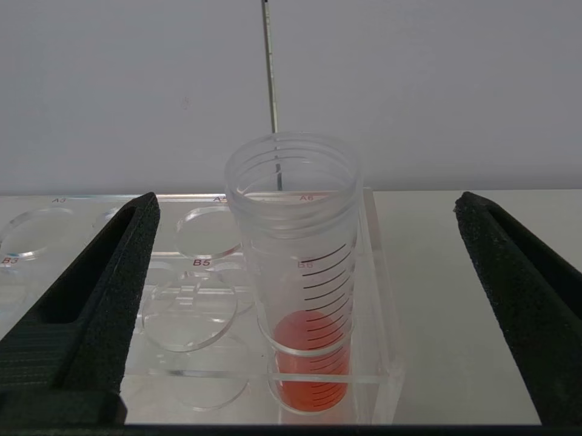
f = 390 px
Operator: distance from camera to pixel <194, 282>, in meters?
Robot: Approx. 0.253 m
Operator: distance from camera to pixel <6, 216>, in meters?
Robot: Approx. 0.292 m
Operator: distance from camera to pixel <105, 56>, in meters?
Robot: Approx. 0.235 m
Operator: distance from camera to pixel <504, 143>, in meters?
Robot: Approx. 0.270 m
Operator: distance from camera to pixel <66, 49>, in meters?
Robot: Approx. 0.232 m
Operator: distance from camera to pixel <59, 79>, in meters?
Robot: Approx. 0.244 m
